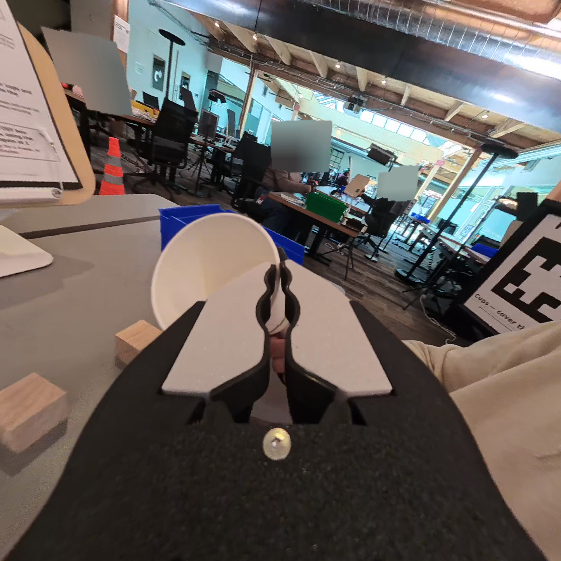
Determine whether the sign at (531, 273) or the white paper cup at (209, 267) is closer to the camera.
The white paper cup, it seems.
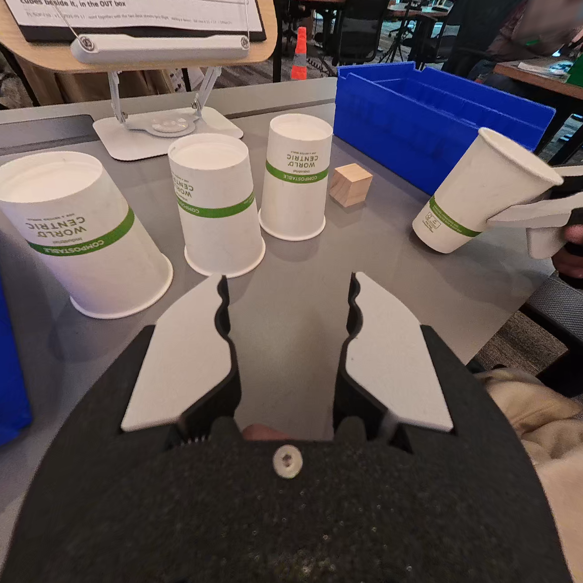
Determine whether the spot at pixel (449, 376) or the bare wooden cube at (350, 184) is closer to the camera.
The spot at pixel (449, 376), it seems.
